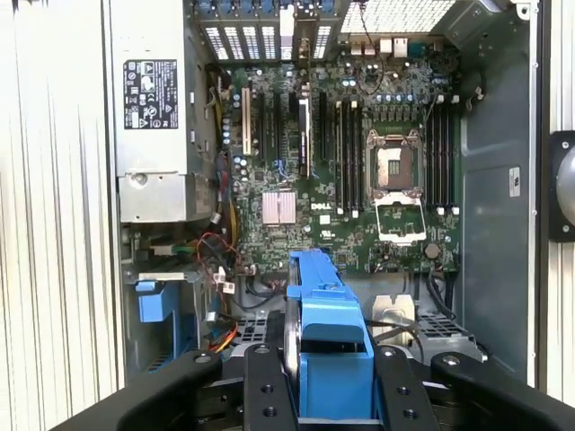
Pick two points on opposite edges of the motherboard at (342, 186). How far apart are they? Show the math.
Physical span ≈ 29.6 cm
Endpoints: (338, 58), (346, 272)
Apparent span = √((346 − 338)² + (272 − 58)²) = 214 px
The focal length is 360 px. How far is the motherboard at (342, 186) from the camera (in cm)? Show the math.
Depth = focal length × physical span / apparent span = 360 × 29.6 / 214 = 49.8 cm
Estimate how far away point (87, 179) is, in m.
0.513
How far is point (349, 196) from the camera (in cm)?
49.1
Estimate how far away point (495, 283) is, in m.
0.414
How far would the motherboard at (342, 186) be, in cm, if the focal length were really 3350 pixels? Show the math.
Depth = focal length × physical span / apparent span = 3350 × 29.6 / 214 = 463.4 cm
